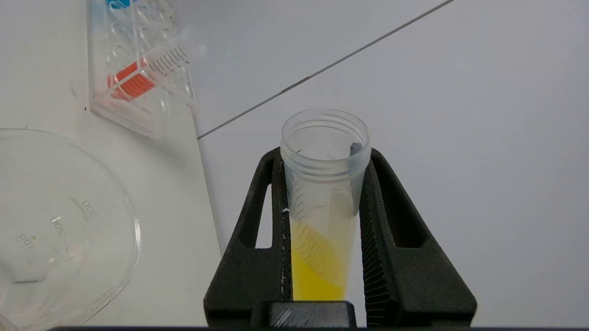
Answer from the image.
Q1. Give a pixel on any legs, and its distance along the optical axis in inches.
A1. Not in view.

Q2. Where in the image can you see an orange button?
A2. Orange button not visible.

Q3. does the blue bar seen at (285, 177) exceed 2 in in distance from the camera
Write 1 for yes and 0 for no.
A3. Not in frame.

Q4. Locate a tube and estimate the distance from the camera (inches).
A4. (322, 215), 4 in

